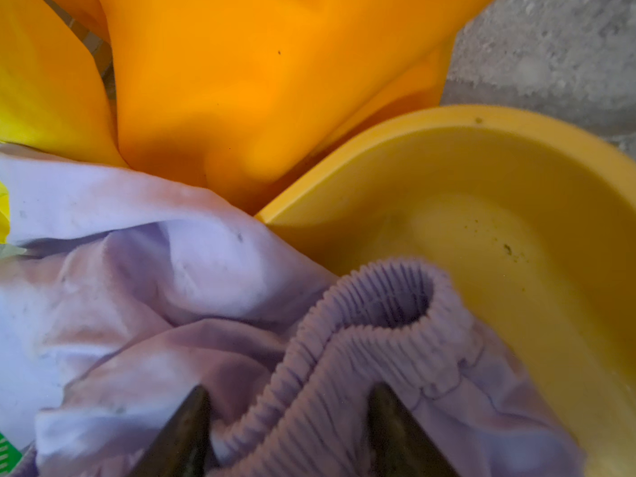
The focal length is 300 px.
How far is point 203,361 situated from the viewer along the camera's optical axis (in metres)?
0.09

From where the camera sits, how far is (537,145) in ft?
0.27

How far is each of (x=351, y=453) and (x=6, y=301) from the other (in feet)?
0.48

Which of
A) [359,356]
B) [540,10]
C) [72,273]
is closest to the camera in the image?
[359,356]

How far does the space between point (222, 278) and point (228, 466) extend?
6.0cm

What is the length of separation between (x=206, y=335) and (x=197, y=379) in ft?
0.06

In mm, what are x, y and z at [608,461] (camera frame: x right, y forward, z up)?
(100, 116, -72)

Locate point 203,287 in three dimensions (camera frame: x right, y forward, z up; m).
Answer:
(-0.046, 0.117, -0.018)

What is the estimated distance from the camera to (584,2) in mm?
131

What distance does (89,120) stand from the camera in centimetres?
15.5

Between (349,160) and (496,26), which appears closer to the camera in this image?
(349,160)

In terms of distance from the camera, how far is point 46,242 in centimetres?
12.9

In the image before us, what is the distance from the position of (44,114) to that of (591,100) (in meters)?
0.24

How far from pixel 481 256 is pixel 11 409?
243 mm

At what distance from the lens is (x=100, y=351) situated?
0.10 m

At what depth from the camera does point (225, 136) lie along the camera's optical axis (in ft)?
0.46

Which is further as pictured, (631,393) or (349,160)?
(631,393)

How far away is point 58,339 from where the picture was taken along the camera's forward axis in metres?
0.10

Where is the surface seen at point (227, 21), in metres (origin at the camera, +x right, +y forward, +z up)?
(-0.041, 0.130, 0.091)

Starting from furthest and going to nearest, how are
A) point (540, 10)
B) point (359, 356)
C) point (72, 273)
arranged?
point (540, 10), point (72, 273), point (359, 356)

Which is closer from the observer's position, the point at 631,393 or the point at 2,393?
the point at 631,393

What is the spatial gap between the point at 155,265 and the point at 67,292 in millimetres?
33

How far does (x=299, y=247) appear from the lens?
0.422 ft
